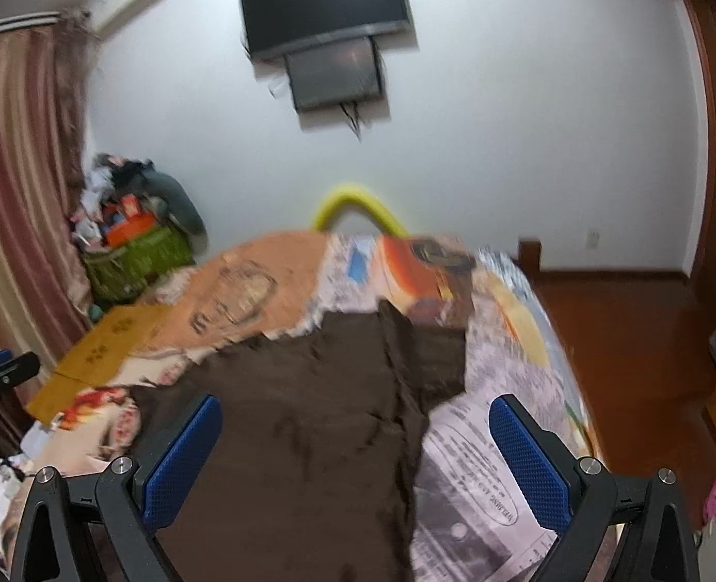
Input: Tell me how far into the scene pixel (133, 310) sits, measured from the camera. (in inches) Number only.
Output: 33.5
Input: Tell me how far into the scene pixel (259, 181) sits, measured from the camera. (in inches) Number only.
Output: 60.0
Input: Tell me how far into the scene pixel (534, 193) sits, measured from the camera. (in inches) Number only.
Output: 52.2
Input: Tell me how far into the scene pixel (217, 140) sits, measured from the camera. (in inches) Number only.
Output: 56.4
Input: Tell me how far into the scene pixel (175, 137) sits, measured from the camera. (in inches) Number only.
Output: 56.5
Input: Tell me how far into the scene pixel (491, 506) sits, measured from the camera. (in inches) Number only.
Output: 7.7
